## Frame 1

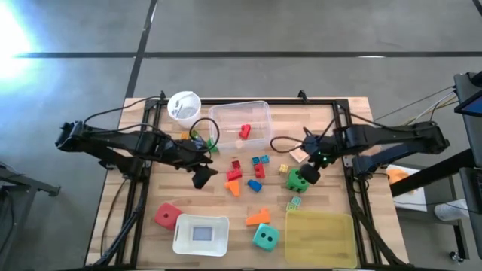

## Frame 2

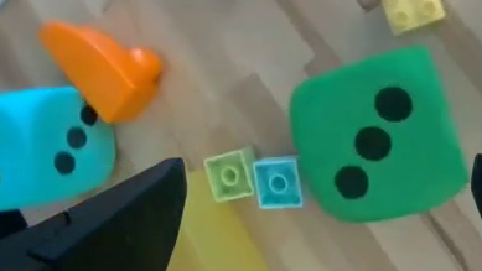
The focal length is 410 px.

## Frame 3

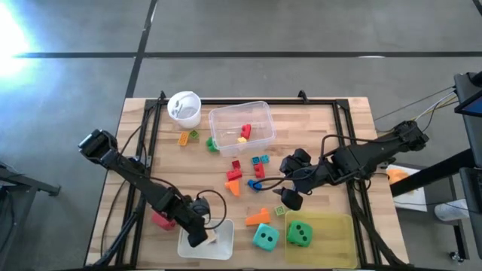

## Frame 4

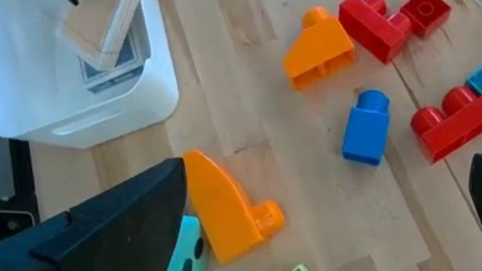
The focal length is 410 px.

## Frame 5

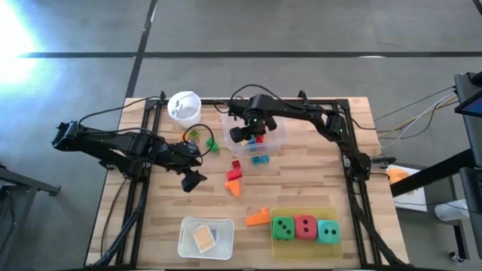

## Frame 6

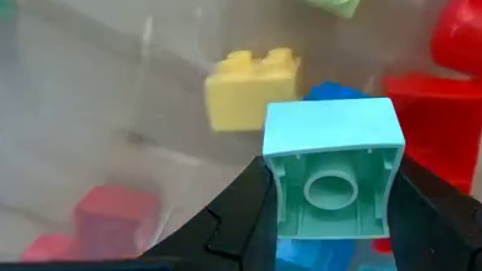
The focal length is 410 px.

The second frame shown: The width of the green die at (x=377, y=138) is 77 mm.
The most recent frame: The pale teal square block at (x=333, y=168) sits 95 mm from the camera.
